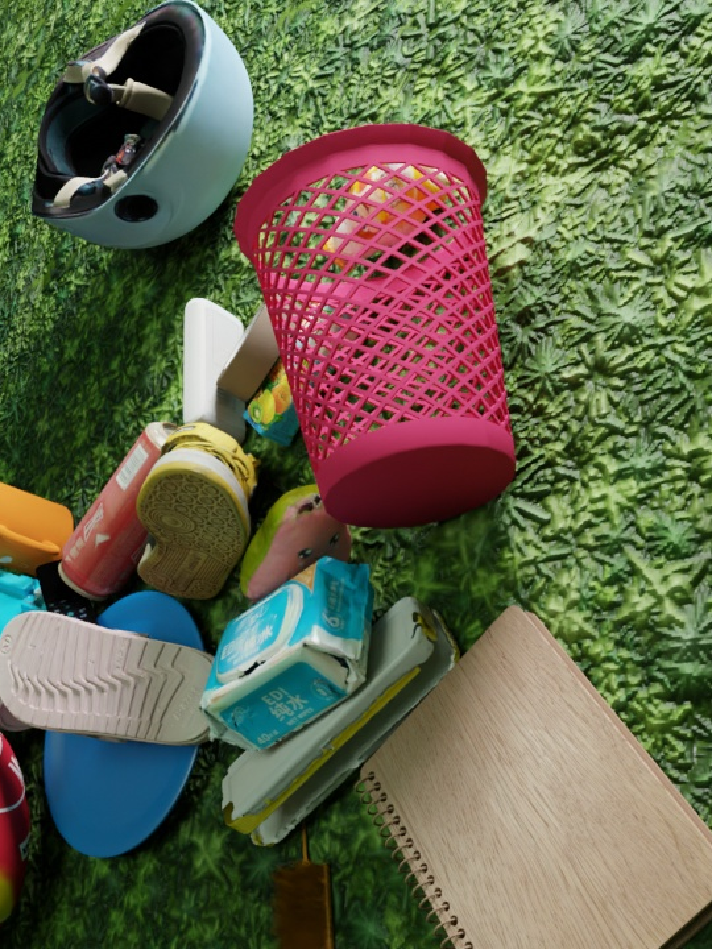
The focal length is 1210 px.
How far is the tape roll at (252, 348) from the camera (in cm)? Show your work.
Edge pixels: (266, 306), (221, 389)
Actual size across the line of sight ≈ 7.9 cm
Size in the image = √((266 - 221)² + (389 - 306)²) = 94 px
Distance from the camera = focal length · actual size / size in the image = 1210 · 7.9 / 94 = 101.7 cm
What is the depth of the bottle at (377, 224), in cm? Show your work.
Edge pixels: (331, 263), (445, 174)
Actual size across the line of sight ≈ 11.4 cm
Size in the image = √((445 - 331)² + (263 - 174)²) = 145 px
Distance from the camera = focal length · actual size / size in the image = 1210 · 11.4 / 145 = 95.1 cm
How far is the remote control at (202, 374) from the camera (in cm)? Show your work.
Edge pixels: (214, 303), (214, 426)
Actual size across the line of sight ≈ 10.9 cm
Size in the image = 426 - 303 = 123 px
Distance from the camera = focal length · actual size / size in the image = 1210 · 10.9 / 123 = 107.2 cm
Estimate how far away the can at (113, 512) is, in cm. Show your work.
Edge pixels: (175, 426), (70, 588)
Actual size across the line of sight ≈ 17.4 cm
Size in the image = √((175 - 70)² + (588 - 426)²) = 193 px
Distance from the camera = focal length · actual size / size in the image = 1210 · 17.4 / 193 = 109.1 cm
